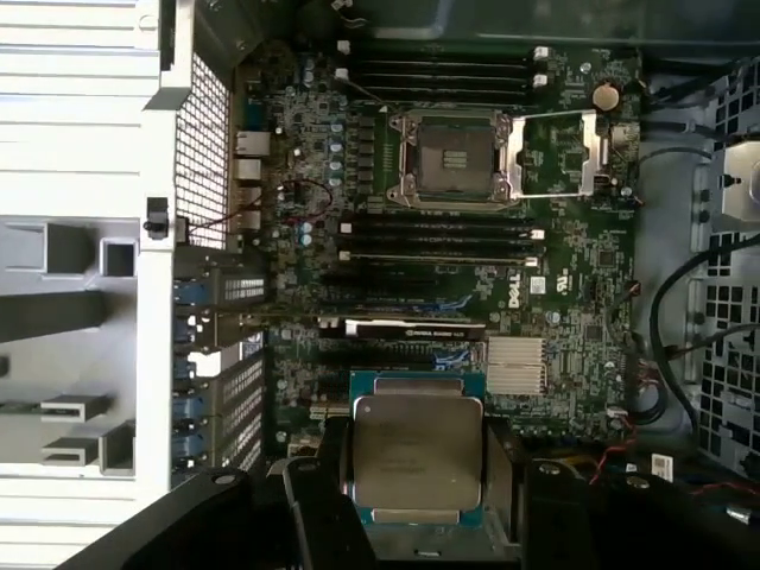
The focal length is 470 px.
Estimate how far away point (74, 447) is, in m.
0.37
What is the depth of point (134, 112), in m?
0.39
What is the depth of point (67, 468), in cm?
40.1
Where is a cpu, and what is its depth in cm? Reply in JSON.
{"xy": [418, 451], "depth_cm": 15.6}
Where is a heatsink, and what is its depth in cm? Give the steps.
Pixel: (514, 363)
Opposite edges: (487, 364), (544, 366)
Apparent size = √((544 − 487)² + (366 − 364)²) = 57 px
True size ≈ 4.4 cm
Depth = focal length × true size ÷ apparent size = 470 × 4.4 ÷ 57 = 36.3 cm
